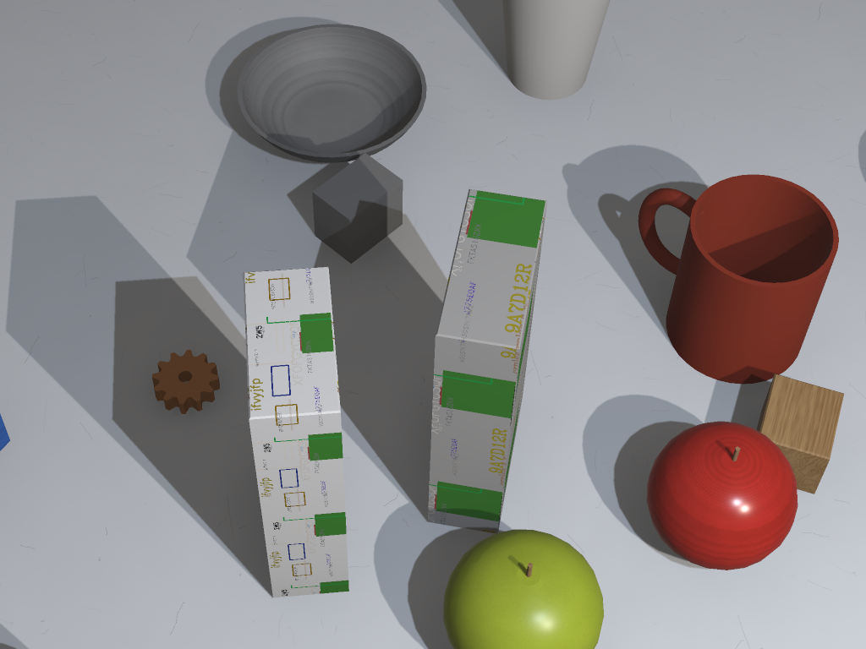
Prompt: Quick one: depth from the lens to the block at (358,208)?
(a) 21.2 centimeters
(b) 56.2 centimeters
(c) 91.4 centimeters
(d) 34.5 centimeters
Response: (c)

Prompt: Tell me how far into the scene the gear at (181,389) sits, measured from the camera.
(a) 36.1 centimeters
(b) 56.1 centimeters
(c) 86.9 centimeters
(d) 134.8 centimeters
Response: (c)

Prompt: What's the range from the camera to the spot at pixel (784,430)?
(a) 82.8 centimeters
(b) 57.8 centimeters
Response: (a)

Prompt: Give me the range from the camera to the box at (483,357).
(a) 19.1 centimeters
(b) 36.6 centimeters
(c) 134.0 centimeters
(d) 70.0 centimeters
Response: (d)

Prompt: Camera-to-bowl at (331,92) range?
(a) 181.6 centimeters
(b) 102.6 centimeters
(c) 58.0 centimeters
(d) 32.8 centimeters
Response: (b)

